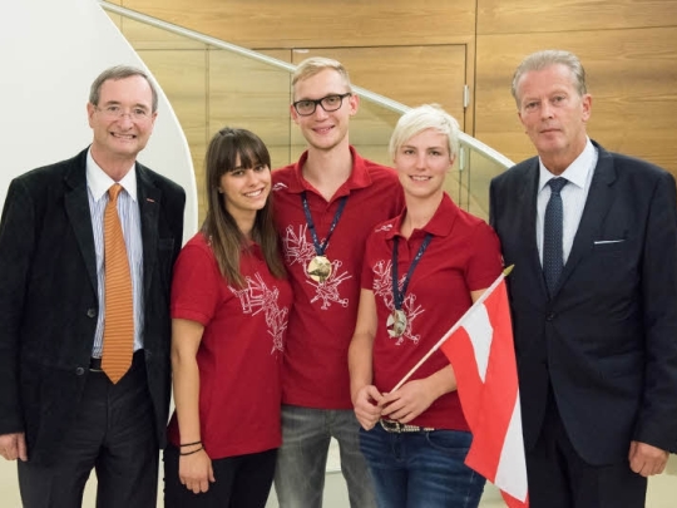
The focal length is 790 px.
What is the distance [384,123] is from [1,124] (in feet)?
5.48

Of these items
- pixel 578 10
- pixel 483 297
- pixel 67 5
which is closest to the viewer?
pixel 483 297

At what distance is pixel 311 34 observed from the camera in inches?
225

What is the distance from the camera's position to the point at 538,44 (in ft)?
18.0

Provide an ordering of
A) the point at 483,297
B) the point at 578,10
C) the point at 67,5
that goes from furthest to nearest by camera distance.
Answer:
1. the point at 578,10
2. the point at 67,5
3. the point at 483,297

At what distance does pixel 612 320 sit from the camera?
2.06 meters

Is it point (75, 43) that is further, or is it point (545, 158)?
point (75, 43)

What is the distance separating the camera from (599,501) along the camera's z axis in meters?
2.06

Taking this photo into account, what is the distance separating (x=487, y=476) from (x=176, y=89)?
2.77 m

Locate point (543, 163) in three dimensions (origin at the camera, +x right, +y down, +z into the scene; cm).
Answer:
(57, -25, 221)

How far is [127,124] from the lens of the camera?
7.23ft

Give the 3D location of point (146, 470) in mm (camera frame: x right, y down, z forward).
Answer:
(-556, 626, 2285)

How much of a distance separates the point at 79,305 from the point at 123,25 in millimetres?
2140

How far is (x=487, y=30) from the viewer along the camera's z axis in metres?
5.52

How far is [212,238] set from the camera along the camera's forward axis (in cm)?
222

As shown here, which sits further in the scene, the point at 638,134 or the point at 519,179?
the point at 638,134

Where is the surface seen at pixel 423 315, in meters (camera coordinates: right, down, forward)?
(0.22, 0.16, 2.06)

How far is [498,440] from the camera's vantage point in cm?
193

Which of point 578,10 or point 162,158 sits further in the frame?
point 578,10

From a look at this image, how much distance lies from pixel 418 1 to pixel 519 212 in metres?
3.76

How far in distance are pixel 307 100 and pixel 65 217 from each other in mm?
768

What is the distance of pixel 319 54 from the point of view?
18.9 feet

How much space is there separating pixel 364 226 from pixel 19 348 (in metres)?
1.02
